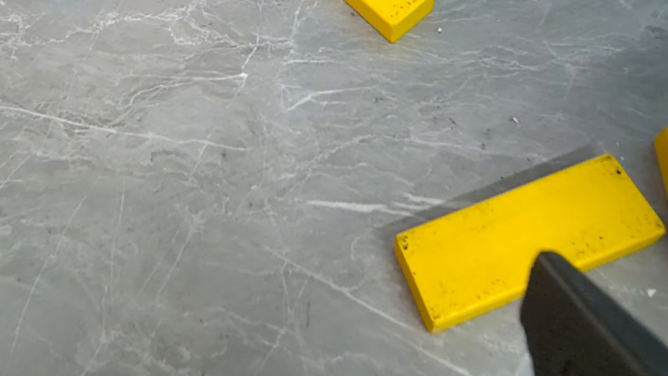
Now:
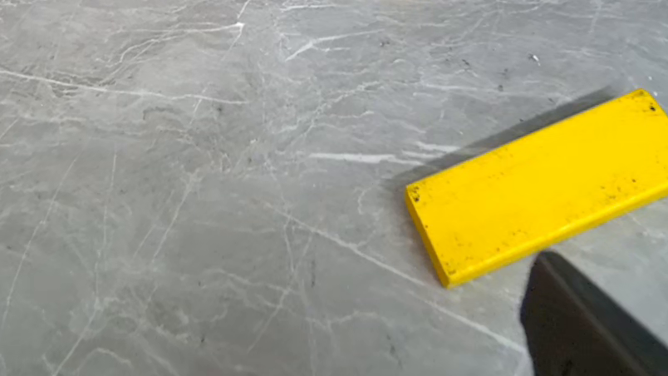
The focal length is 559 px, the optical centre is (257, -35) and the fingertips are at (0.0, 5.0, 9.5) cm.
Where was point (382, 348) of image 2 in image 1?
out of view
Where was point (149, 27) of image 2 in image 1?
[158, 72]
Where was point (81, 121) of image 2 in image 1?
[91, 161]
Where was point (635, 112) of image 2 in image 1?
[603, 175]
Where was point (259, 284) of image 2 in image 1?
[257, 323]
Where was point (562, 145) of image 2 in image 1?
[538, 202]
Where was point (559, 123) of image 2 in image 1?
[535, 181]
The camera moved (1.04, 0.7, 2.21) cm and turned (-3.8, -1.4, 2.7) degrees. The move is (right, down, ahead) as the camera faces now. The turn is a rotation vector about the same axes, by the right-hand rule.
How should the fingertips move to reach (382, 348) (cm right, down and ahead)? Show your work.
Same point in image 1: out of view, so can't triangulate
Estimated depth ≈ 18.0 cm
Right of the camera ≈ 4.1 cm
Down from the camera ≈ 11.5 cm
Offset = (right, down, depth) - fingertips = (4.1, 11.5, 18.0) - (0.0, 5.0, 9.5) = (4.1, 6.5, 8.5) cm
Would closing now pinch that exact spot? no
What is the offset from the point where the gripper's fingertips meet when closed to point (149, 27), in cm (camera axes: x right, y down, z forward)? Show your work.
Same point in image 1: (158, 72)
Lens distortion: small
With the camera's turn undone = (158, 72) rotated by (3.8, 1.4, -2.7) degrees = (177, 38)
Disparity in x = 177 - 149 = 28 px
Pixels from centre = 177 - 257 = -80 px
Depth = (focal length × move right - pixels from centre × move ahead) / disparity = (559 × 1.04 - (-80) × 2.21) / 28 = (581.36 - (-176.8)) / 28 = 758.16 / 28 = 27.1 cm
Right of the camera ≈ -5.2 cm
Down from the camera ≈ 2.8 cm
Offset = (right, down, depth) - fingertips = (-5.2, 2.8, 27.1) - (0.0, 5.0, 9.5) = (-5.2, -2.2, 17.6) cm
Would closing now pinch that exact spot? no
